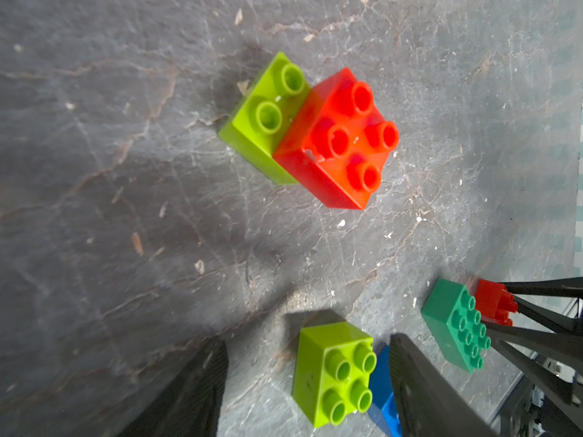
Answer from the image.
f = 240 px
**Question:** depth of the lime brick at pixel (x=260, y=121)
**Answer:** 0.077 metres

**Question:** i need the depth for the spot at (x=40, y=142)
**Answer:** 0.071 metres

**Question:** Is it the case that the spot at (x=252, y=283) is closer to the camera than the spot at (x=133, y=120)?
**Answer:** No

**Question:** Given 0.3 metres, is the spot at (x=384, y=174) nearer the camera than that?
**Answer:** Yes

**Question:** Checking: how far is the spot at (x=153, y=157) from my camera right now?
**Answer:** 0.084 metres

